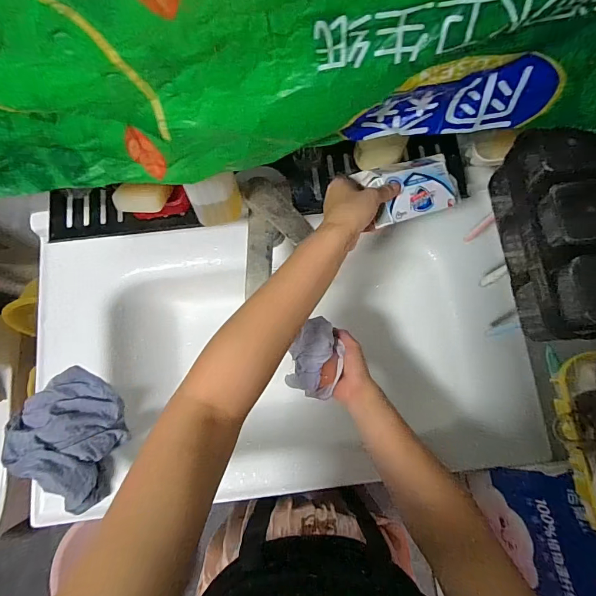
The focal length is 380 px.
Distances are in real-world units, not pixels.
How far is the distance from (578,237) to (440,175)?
180 millimetres

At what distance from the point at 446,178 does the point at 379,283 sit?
29.0 centimetres

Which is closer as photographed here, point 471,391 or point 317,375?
point 317,375

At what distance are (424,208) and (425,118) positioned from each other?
7.32 inches

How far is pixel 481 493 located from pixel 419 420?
14.7 cm

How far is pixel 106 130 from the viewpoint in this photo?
0.273 m

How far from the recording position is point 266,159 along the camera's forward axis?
318 mm

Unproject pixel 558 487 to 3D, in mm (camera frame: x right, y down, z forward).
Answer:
(339, 247, 494)

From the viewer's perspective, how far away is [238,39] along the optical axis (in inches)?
8.56

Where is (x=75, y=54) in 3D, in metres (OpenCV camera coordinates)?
(-0.123, -0.135, 0.210)

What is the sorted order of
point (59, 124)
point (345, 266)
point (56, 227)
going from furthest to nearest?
point (345, 266) > point (56, 227) > point (59, 124)

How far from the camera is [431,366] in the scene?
0.692 metres

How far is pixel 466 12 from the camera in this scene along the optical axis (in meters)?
0.214

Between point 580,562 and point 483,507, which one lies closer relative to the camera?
point 580,562

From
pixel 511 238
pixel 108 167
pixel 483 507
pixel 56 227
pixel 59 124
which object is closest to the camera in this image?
pixel 59 124

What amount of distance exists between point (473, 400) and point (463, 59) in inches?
20.97

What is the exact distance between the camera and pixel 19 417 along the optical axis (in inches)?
23.05

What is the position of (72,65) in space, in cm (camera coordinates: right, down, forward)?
(-12.9, -13.3, 21.7)

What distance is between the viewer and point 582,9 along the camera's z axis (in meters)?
0.228

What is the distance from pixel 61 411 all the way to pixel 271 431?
0.322 m

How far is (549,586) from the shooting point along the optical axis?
0.480 meters

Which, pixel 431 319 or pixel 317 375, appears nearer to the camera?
pixel 317 375

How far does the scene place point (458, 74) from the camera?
258 millimetres
